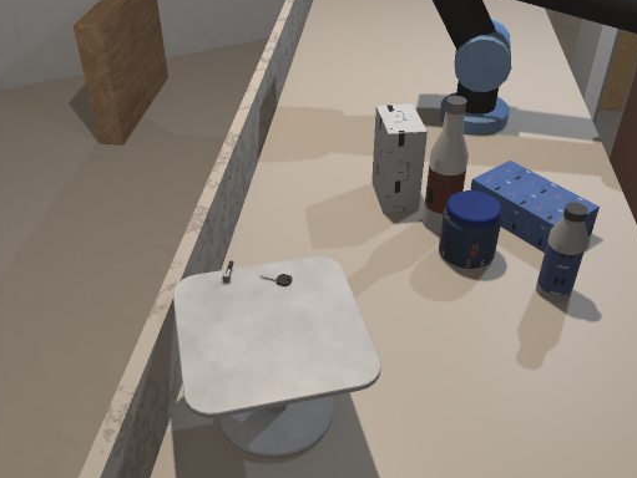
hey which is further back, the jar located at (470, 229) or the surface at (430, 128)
the surface at (430, 128)
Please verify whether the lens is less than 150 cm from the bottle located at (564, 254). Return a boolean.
true
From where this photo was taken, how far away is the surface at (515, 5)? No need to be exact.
approx. 203 cm
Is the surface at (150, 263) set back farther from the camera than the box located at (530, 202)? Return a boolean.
true
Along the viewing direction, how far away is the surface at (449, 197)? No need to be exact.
approx. 111 cm
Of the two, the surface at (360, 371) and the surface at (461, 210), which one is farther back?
the surface at (461, 210)
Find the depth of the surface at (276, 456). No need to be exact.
approx. 81 cm
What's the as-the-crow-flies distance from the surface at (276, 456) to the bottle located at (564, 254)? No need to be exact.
approx. 49 cm
